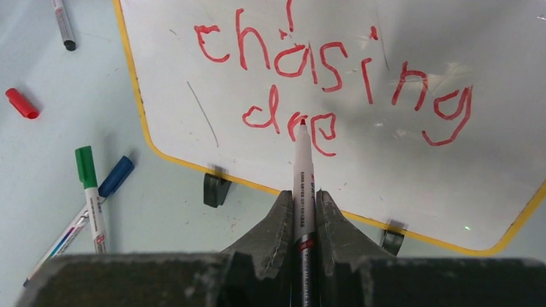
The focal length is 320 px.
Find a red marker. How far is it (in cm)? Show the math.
Position in the image: (27, 110)
Opposite edges: (7, 90), (35, 118)
Apparent size = √((35 - 7)² + (118 - 90)²) = 40 px
Physical size ≈ 4.2 cm
Depth = focal length · physical size / apparent size = 320 · 4.2 / 40 = 33.6 cm
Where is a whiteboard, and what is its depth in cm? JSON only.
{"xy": [449, 77], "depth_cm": 18.1}
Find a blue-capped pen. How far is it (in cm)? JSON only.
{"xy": [125, 167], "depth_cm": 30.5}
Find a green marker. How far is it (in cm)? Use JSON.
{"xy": [85, 151], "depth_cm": 29.5}
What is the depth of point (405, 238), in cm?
26.8
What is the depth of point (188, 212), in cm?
29.4
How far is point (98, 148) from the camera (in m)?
0.322
